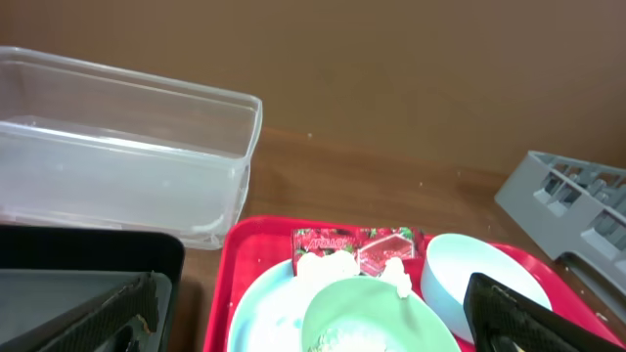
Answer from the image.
(1) Are your fingers closer to the red tray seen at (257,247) or the green bowl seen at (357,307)?
[A] the red tray
[B] the green bowl
Solution: B
